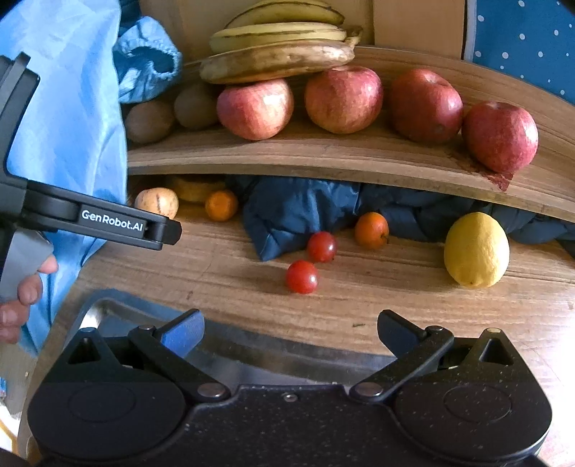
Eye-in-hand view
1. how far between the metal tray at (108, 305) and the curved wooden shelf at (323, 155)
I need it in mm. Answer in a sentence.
Measured in 3D, the distance from the metal tray at (108, 305) to the curved wooden shelf at (323, 155) is 229 mm.
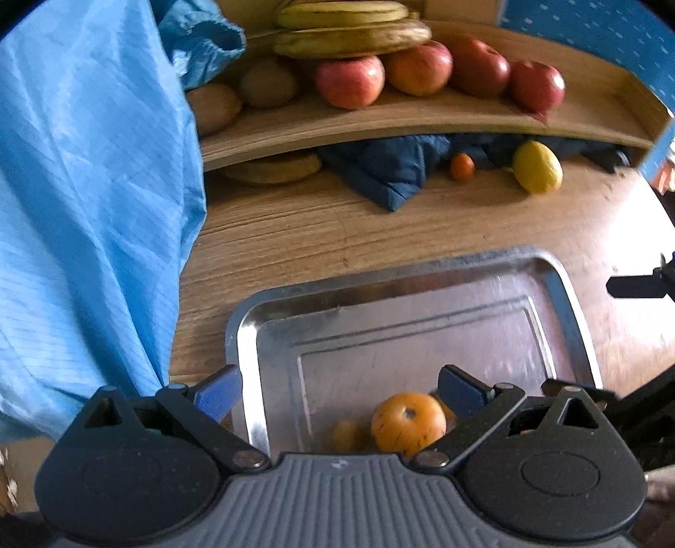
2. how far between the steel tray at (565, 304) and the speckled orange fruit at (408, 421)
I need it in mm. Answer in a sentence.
Measured in 3D, the distance from the steel tray at (565, 304) to the speckled orange fruit at (408, 421) is 185 mm.
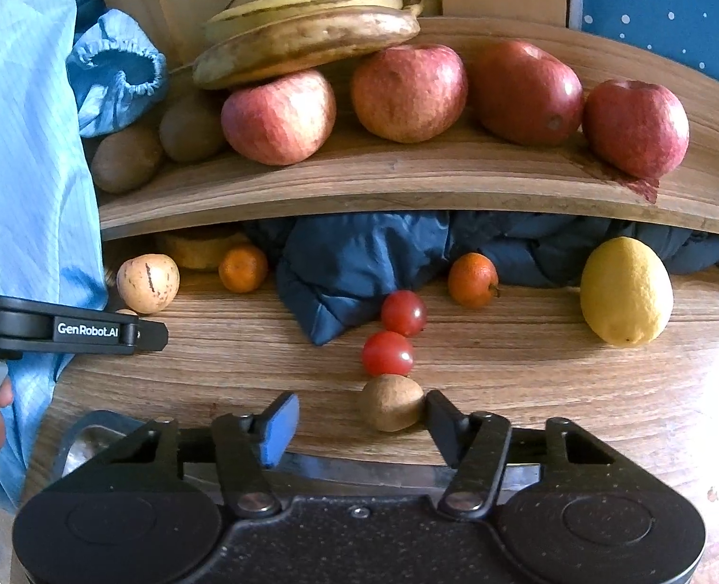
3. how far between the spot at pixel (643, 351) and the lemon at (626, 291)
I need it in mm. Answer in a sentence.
Measured in 3D, the distance from the spot at pixel (643, 351) to the lemon at (626, 291) is 53 mm.
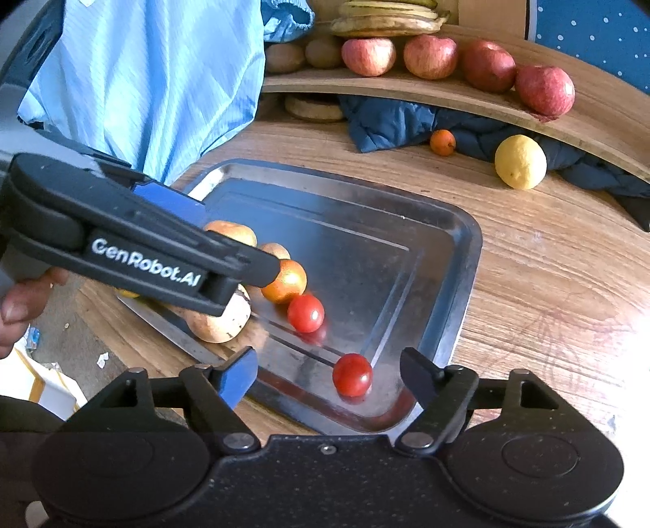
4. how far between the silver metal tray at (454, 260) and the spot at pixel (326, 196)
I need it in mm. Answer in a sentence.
Measured in 3D, the distance from the silver metal tray at (454, 260) to the spot at pixel (326, 196) is 134 mm.
